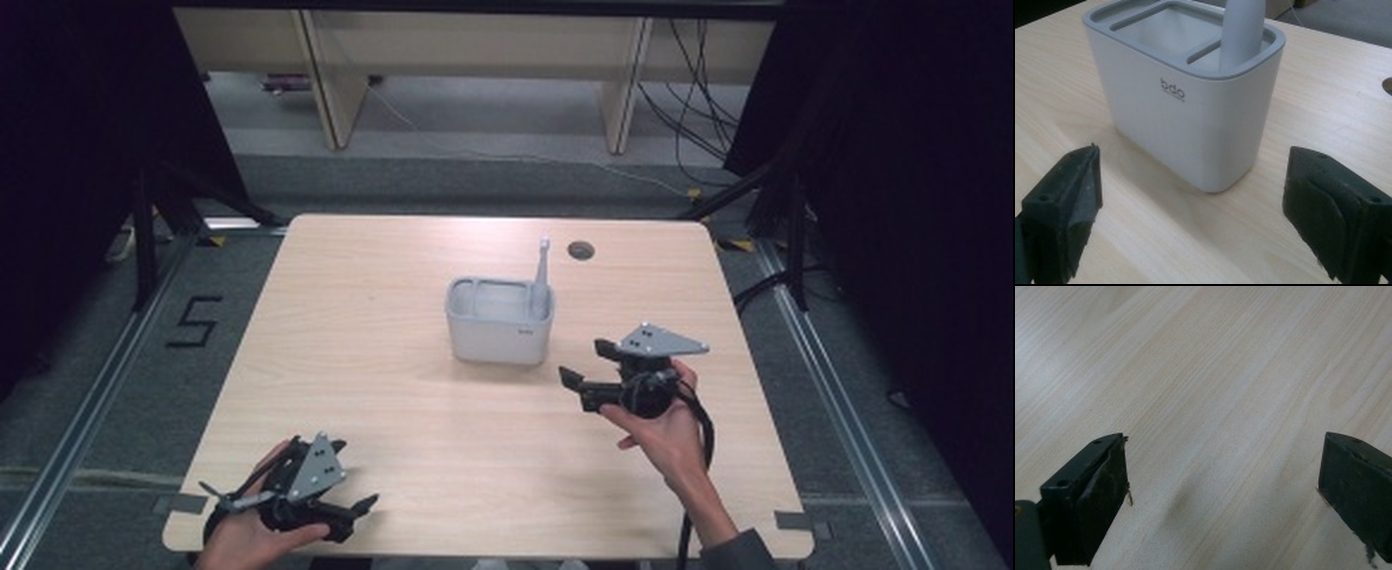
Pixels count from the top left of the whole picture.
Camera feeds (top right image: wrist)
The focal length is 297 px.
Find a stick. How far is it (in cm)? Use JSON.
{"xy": [1241, 22], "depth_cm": 16.1}
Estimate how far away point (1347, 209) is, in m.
0.069
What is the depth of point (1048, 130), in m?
0.311
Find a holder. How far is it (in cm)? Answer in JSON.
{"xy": [1184, 110], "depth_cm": 18.4}
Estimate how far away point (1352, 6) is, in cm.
216.9
